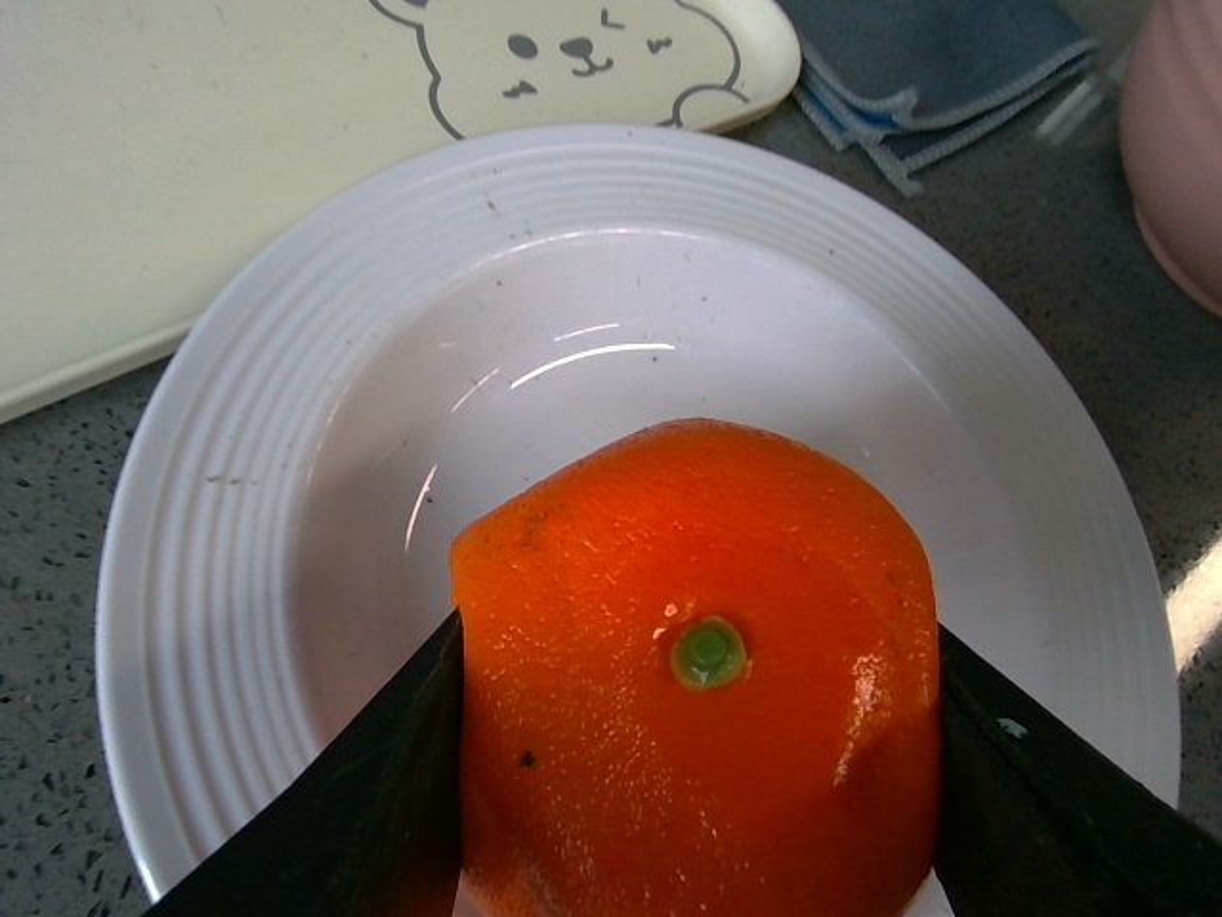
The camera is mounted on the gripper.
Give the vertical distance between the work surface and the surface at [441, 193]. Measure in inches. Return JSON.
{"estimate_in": 1.3}
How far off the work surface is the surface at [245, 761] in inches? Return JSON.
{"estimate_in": 1.2}
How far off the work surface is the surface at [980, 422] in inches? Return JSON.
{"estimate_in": 1.1}
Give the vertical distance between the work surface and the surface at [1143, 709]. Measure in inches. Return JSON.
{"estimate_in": 1.2}
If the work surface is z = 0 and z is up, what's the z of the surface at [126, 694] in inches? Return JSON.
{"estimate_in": 1.3}
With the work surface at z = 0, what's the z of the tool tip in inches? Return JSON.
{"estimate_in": 2.8}
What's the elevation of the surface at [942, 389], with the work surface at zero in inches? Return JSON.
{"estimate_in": 1.0}
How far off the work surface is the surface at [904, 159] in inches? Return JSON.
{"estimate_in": 0.0}
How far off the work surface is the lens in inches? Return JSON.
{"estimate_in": 6.6}
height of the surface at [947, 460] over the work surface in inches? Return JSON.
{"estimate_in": 0.8}
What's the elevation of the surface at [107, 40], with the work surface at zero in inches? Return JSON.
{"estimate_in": 0.0}
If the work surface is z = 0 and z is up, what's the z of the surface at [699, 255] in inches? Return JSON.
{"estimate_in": 1.0}
